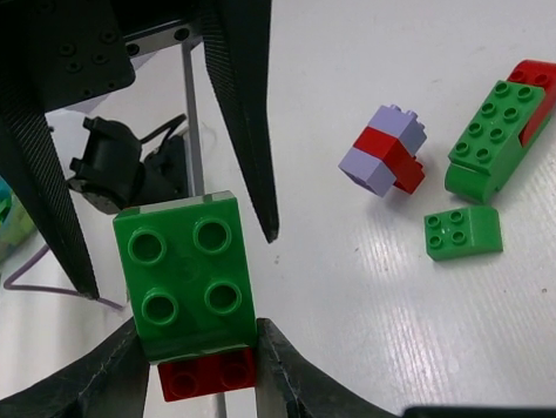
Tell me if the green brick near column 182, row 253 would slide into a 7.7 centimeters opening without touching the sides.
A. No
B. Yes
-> B
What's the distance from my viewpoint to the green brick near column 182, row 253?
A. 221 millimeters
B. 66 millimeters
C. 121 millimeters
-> C
